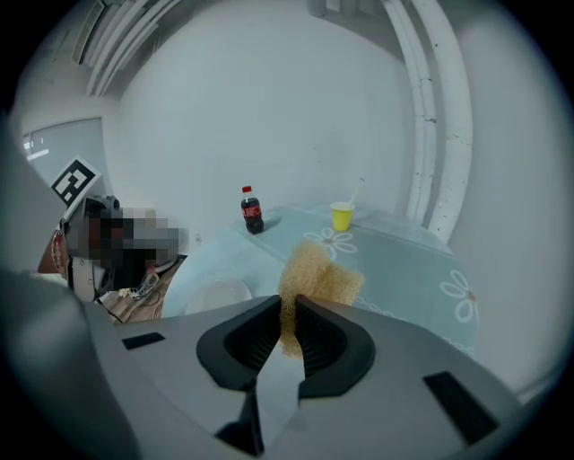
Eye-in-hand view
How far away does pixel <230, 279> sit from the point where this was shot?
a. 114.1 cm
b. 55.1 cm
c. 26.6 cm
c
Along the viewing direction, how far away is the plate @ <214, 294>?
a. 13.4 cm
b. 79.3 cm
c. 24.2 cm
d. 43.8 cm
c
How far away from the viewer does the yellow sponge @ <320, 273> sit?
a. 21.6 cm
b. 6.8 cm
c. 12.1 cm
d. 38.6 cm
c
Compute the depth of pixel <413, 251> in camera coordinates.
a. 17.9 cm
b. 27.9 cm
b
closest to cam between pixel <388, 292> and pixel <333, 196>?
a. pixel <388, 292>
b. pixel <333, 196>
a
which one is more distant pixel <173, 181> or pixel <318, 177>
a. pixel <318, 177>
b. pixel <173, 181>
b
